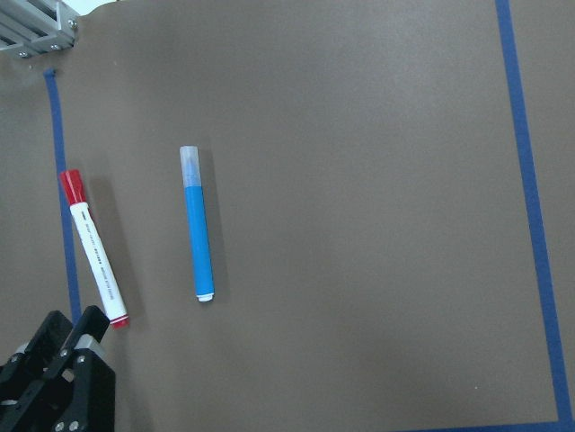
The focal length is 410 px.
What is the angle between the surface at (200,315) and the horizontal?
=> 0°
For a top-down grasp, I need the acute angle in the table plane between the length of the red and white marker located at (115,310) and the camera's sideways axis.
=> 67°
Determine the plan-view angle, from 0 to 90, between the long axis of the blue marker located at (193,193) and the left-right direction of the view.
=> 82°
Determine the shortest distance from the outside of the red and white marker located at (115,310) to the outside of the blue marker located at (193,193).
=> 7 cm
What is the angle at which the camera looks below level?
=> 80°
